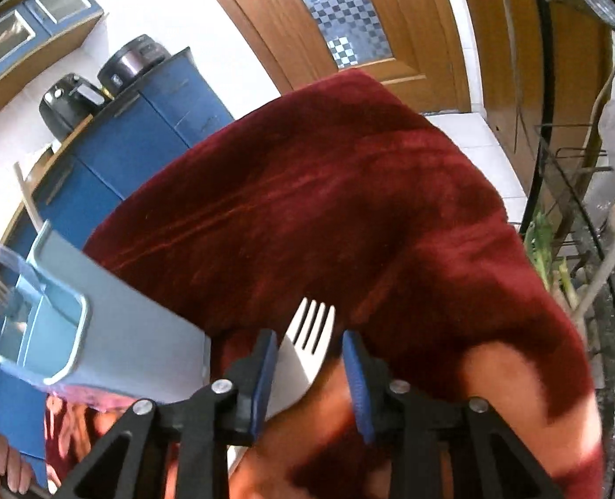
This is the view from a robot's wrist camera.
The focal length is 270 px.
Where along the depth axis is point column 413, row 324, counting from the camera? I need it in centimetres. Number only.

10.4

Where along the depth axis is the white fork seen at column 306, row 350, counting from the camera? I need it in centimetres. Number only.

11.4

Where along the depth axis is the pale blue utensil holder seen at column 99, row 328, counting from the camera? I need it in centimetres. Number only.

9.0

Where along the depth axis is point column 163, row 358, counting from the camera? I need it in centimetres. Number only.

12.1

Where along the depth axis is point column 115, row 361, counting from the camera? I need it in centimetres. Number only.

9.3

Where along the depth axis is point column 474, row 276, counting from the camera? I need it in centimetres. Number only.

9.6

